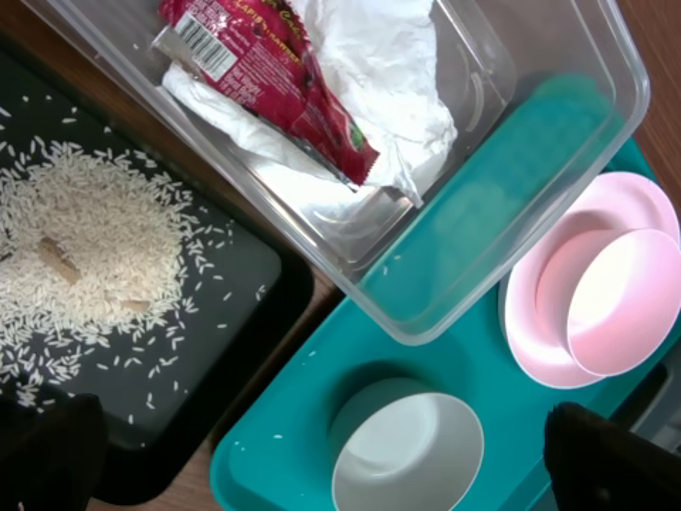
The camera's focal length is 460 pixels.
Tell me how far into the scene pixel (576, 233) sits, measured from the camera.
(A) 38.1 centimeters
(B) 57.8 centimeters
A
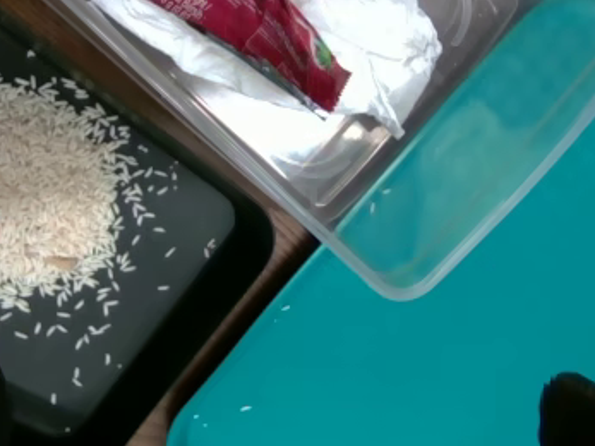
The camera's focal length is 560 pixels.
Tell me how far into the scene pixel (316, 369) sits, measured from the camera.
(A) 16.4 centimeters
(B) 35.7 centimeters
B
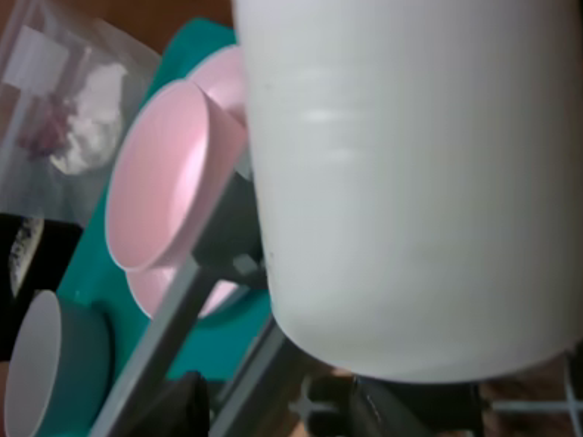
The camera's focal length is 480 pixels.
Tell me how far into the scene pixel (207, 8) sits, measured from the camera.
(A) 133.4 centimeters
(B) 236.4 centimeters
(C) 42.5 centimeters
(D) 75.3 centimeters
C
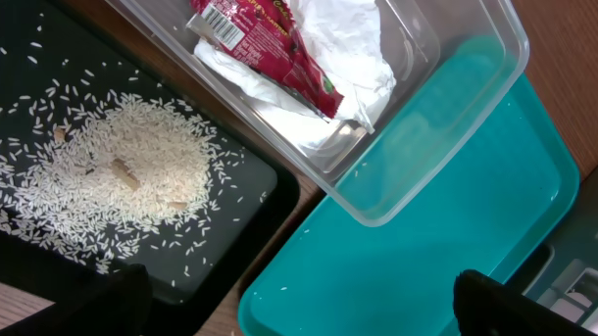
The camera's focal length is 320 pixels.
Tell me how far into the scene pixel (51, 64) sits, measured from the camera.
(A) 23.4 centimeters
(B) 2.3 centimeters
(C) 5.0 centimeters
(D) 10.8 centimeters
A
